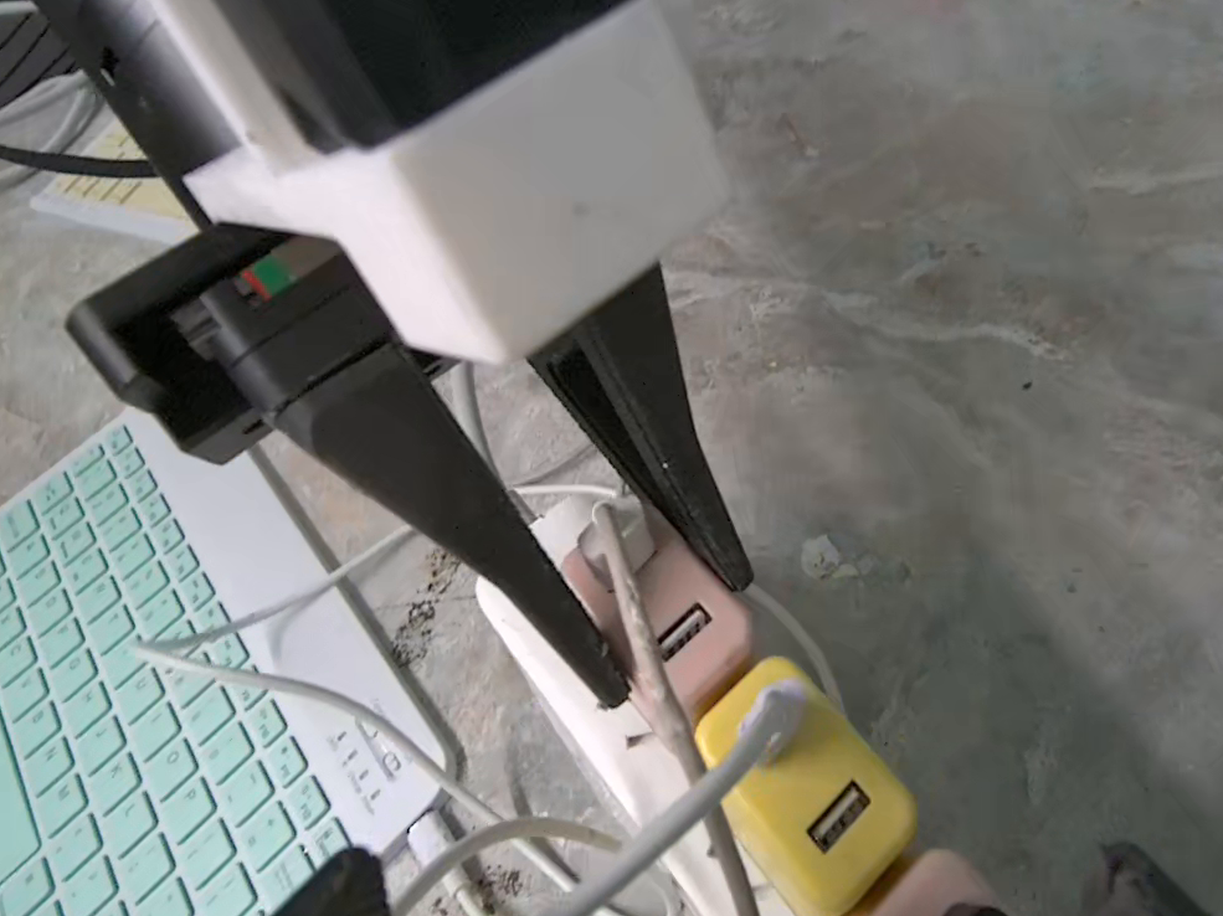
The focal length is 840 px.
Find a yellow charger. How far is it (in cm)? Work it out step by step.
Position in the image: (820, 814)
Edge pixels: (742, 840), (860, 737)
Size in pixels = sqrt((860 - 742)^2 + (840 - 737)^2) = 157 px
Actual size ≈ 3.1 cm
Depth = focal length * actual size / size in pixels = 840 * 3.1 / 157 = 16.6 cm
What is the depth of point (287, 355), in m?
0.140
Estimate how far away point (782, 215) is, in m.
0.362
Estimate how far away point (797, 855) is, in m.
0.161
